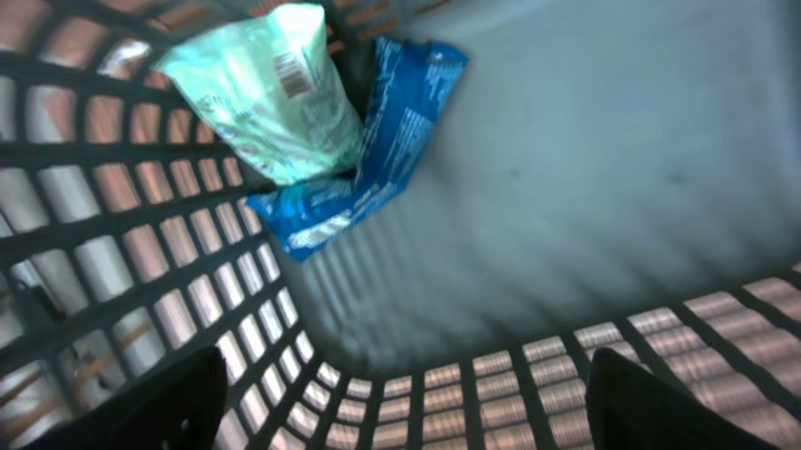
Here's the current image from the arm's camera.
Which lateral direction in the image, right or left, should the green packet at pixel <254, 75> be shifted to align with the gripper?

right

Relative to the photo, should the green packet at pixel <254, 75> be pushed down or up so it arrives at the blue packet at pixel <309, 210>?

down

Moving the gripper 80 millimetres ahead, are its fingertips left short of the green packet at pixel <254, 75>?

yes

If the blue packet at pixel <309, 210> stays perfectly still, does the gripper have to move to the right to line up with it?

no

